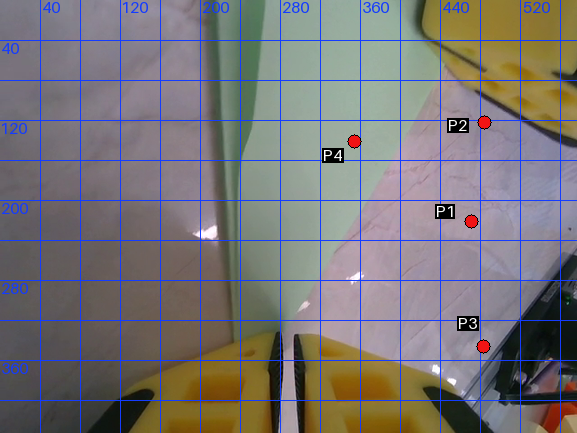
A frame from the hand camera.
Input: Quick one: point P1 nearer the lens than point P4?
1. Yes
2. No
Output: 2. No
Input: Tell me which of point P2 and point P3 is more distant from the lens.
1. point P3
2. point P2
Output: 1. point P3
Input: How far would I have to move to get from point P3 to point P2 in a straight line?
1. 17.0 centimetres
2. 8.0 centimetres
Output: 1. 17.0 centimetres
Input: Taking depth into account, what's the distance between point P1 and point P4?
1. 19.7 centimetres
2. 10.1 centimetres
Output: 2. 10.1 centimetres
